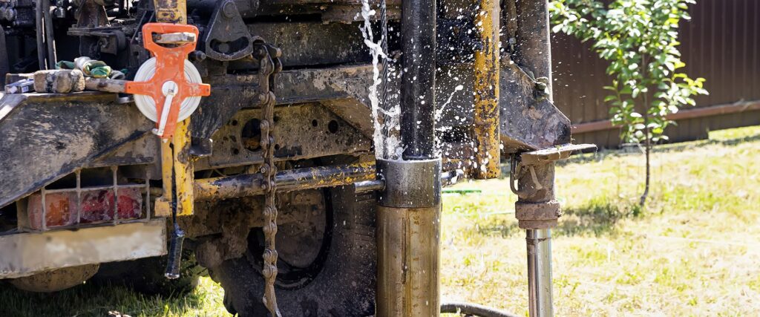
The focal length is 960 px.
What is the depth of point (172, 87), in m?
3.00
